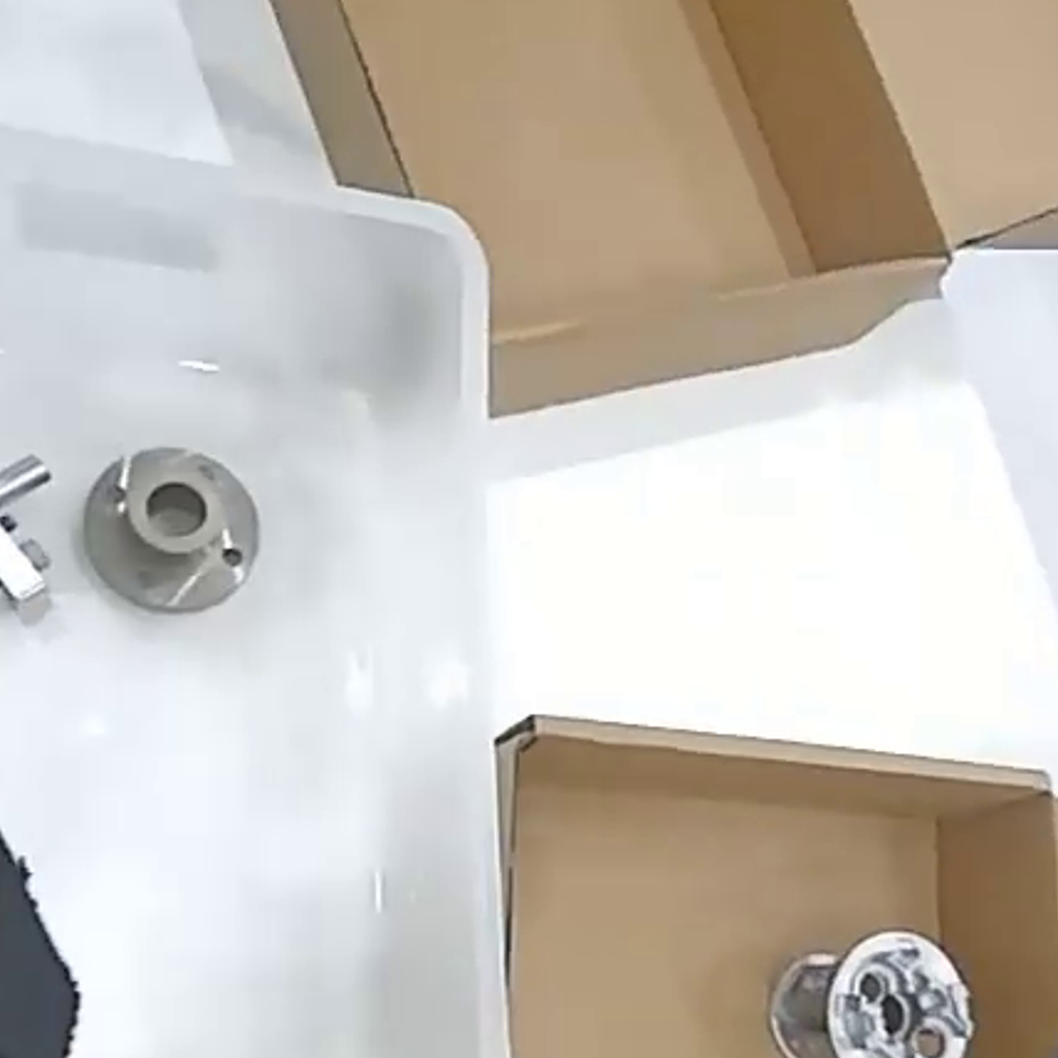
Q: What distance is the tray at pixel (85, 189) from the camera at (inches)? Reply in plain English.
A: Relative to the camera, the tray at pixel (85, 189) sits at a depth of 13.3 in.
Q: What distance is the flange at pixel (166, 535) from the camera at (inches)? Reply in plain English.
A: Relative to the camera, the flange at pixel (166, 535) sits at a depth of 15.4 in.
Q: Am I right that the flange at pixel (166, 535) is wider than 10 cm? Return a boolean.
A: False
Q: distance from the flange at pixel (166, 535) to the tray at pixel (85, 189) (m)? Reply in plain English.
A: The distance from the flange at pixel (166, 535) to the tray at pixel (85, 189) is 0.110 m.
